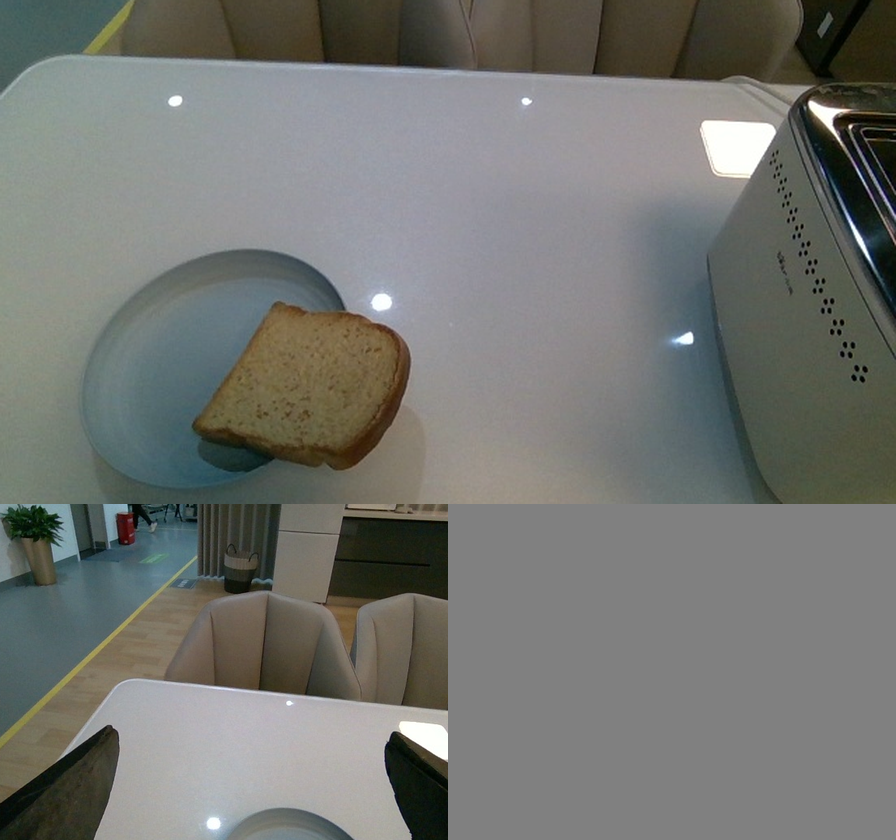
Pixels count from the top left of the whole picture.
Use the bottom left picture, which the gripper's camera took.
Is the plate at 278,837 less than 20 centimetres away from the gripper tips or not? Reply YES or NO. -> NO
